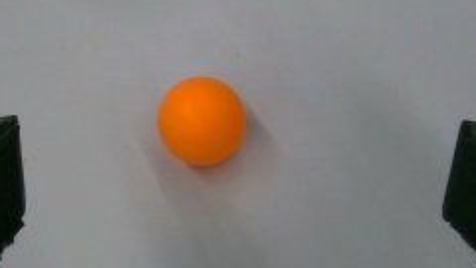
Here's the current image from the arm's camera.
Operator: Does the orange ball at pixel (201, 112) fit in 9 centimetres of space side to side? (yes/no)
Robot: Yes
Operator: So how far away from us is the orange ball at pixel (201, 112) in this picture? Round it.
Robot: 7 inches
